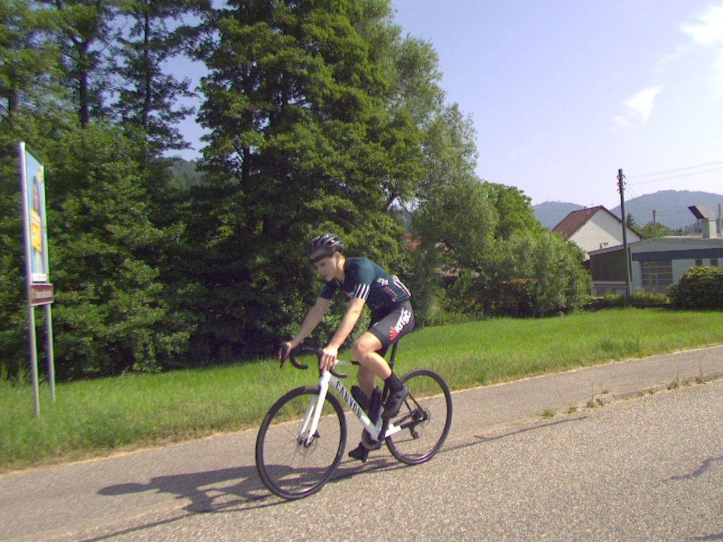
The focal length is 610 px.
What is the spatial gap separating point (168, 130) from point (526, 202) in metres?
45.6

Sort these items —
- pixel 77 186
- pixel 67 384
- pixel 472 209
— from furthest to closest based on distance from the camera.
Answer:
pixel 472 209
pixel 77 186
pixel 67 384

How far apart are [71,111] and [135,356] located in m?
10.2

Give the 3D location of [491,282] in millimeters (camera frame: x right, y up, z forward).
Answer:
(9376, -753, 43006)

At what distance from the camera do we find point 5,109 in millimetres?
23077

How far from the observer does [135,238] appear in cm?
2314

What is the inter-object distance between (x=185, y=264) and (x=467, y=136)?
22802mm

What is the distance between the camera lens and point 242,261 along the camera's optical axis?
26.1m

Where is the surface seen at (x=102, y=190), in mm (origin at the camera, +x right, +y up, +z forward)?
(-9763, 2969, 24062)

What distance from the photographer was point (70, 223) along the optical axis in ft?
72.9

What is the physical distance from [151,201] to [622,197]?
3432cm

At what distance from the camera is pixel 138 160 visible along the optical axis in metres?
24.5

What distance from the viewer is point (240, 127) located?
2553 cm

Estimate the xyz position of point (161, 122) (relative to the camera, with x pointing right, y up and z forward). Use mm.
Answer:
(-8838, 6385, 27994)

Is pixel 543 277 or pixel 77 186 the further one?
pixel 543 277

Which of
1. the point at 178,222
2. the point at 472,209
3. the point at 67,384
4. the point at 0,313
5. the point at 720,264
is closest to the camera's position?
the point at 67,384

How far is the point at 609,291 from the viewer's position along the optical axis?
1834 inches

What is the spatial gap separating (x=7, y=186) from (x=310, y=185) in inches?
412

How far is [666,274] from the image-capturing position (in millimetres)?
48314

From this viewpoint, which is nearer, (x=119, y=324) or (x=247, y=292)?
(x=119, y=324)

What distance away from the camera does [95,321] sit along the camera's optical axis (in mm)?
21072

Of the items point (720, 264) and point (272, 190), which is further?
point (720, 264)

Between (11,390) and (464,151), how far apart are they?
27421mm
